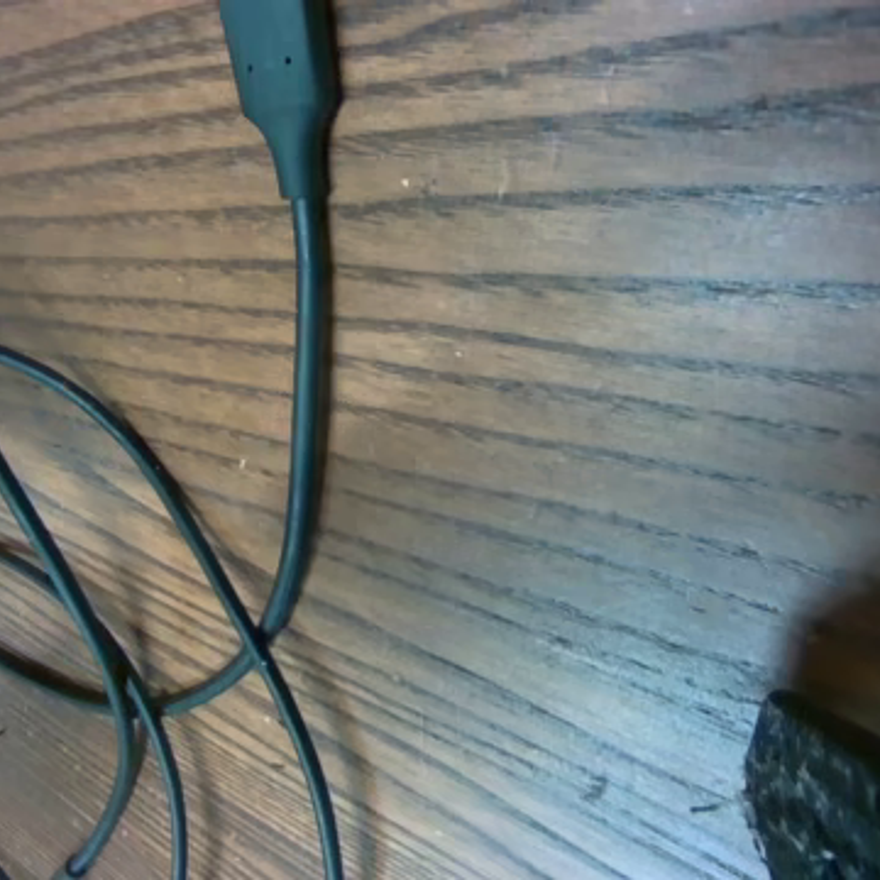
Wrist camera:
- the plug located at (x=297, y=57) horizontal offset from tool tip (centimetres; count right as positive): -1.0
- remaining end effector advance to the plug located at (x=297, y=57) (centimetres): 4.5
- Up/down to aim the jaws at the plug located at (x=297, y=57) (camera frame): up
